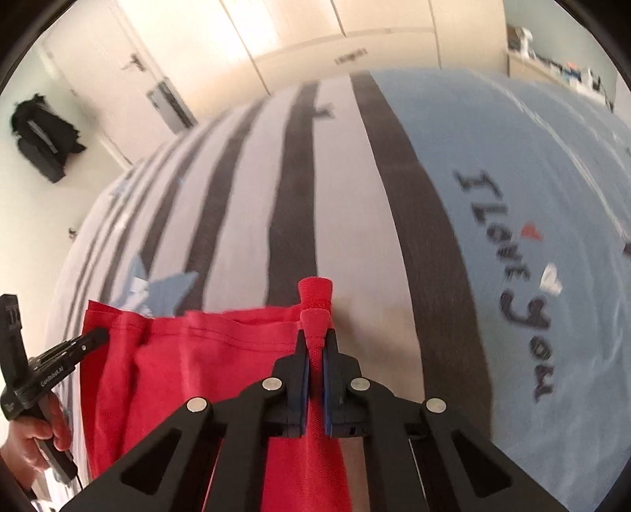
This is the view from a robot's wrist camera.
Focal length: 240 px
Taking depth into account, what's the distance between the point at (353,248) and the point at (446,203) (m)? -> 0.098 m
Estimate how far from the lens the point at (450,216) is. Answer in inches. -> 7.3 in
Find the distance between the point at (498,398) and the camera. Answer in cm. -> 10.9 cm
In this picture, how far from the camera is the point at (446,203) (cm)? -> 19.2 cm
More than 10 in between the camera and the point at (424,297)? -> No
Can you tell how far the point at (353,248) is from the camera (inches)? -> 7.8 in
